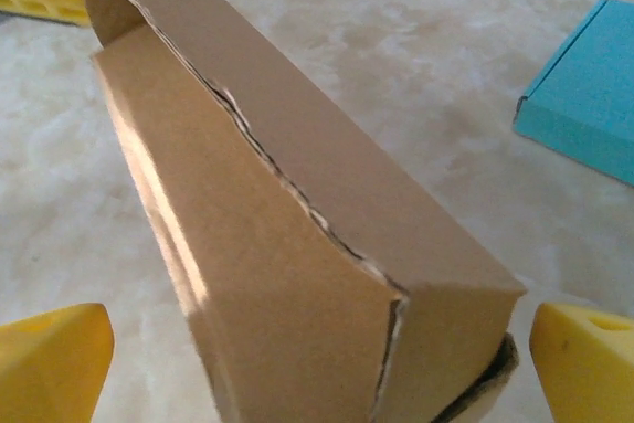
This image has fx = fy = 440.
Which way is the teal box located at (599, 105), left or right of the gripper jaws?
Right.
How far ahead along the tool axis is the teal box from the TCP? A rough figure will do.
Around 7 inches.
